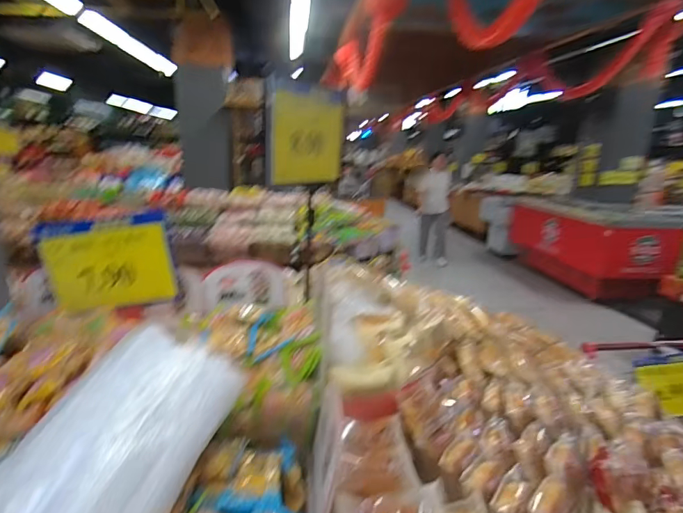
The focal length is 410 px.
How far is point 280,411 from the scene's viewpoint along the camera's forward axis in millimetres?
703

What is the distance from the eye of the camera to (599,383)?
1089 millimetres

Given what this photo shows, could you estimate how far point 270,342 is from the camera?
800 mm

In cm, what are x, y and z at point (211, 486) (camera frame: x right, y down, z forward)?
(-19.4, 34.4, 58.5)

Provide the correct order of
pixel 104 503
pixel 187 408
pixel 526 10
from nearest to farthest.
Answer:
pixel 104 503
pixel 187 408
pixel 526 10

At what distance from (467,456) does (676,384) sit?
45.29 inches

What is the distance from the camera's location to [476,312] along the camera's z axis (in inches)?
46.10

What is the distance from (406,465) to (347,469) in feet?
0.319

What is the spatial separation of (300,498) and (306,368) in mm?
218

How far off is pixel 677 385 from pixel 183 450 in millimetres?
1635

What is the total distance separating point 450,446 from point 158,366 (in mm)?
543

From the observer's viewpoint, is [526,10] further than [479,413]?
Yes

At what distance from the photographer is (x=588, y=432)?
34.42 inches

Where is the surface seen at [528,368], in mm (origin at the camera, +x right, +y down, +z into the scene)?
(477, 289, 1047)

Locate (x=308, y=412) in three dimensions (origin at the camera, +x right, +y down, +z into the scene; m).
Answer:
(-0.060, 0.282, 0.720)

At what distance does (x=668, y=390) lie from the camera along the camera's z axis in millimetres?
1426

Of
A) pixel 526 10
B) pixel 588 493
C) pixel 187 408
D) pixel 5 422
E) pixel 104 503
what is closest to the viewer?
pixel 104 503

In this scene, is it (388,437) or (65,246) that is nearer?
(388,437)

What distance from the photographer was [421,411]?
769 mm

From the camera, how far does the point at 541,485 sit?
2.269 ft

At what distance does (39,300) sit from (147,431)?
0.606 metres

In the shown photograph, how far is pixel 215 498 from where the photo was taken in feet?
1.879

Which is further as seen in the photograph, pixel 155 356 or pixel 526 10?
pixel 526 10
